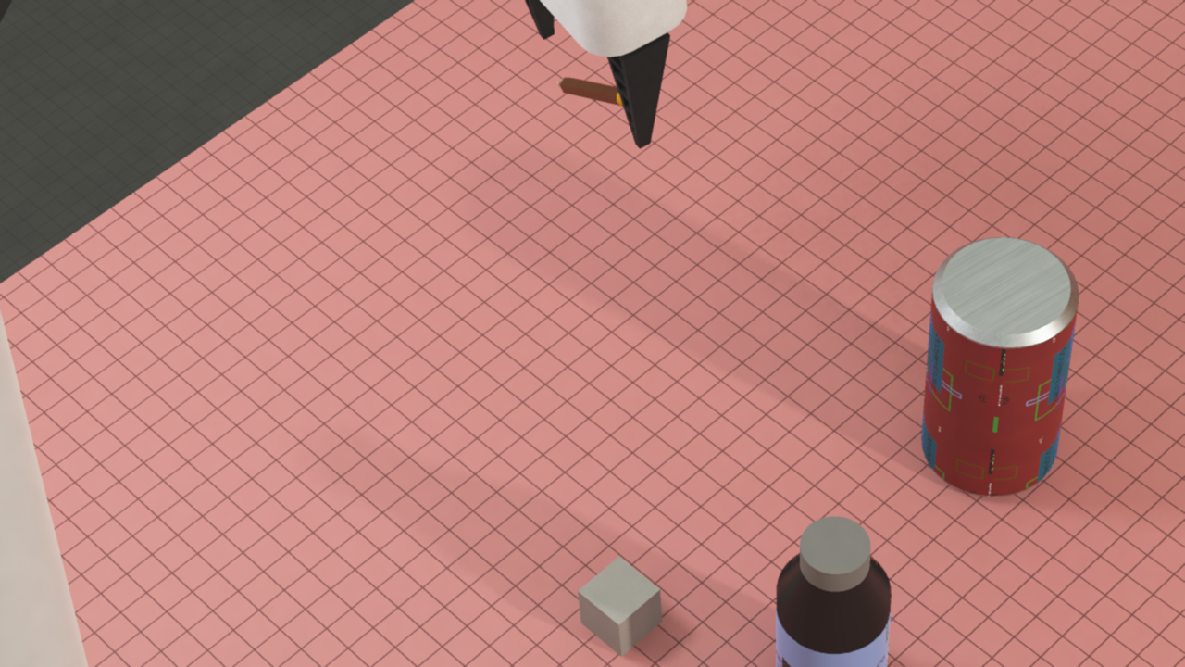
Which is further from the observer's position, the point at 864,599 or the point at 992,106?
the point at 992,106

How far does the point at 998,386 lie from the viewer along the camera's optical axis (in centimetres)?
117.6

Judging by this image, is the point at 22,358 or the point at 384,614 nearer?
the point at 384,614

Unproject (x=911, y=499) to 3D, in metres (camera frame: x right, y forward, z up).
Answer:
(0.154, 1.248, -0.080)

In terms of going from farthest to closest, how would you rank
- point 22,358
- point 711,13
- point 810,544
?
1. point 711,13
2. point 22,358
3. point 810,544

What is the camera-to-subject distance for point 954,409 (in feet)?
3.946

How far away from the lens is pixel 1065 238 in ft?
4.426

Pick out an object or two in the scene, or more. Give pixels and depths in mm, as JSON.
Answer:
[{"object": "bottle", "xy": [832, 600], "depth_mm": 1099}, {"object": "pencil", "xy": [591, 90], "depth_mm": 1211}]

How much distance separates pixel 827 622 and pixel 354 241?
393mm

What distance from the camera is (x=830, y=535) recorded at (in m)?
1.098

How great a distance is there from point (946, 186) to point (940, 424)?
7.81 inches

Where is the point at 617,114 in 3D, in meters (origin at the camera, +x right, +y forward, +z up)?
(0.014, 1.424, 0.121)

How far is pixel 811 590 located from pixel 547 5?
0.911 feet

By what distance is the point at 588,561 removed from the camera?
1.235 metres

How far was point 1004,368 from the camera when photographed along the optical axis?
1.165 meters

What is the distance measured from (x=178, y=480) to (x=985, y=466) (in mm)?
396

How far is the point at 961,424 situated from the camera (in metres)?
1.207

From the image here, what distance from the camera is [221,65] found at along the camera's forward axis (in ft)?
8.102
